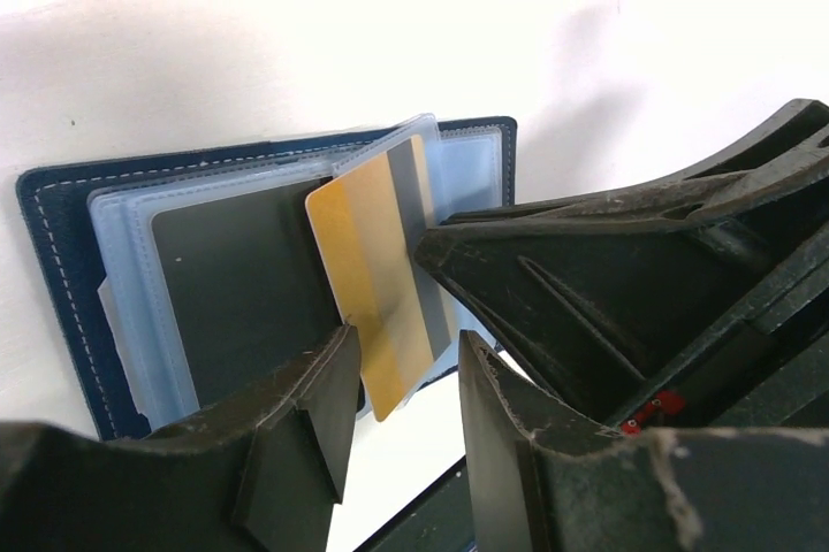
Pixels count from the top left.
(1) If the camera were level and pointing due south, would the black card at (255, 307) be toward the east or west?
Solution: east
(2) Pulling the card holder at (58, 189) to centre it in the picture: is the leading edge its right or left side?
Solution: right
(3) Which half of the photo should I crop off to remove the black card at (255, 307), left or right?
Solution: left
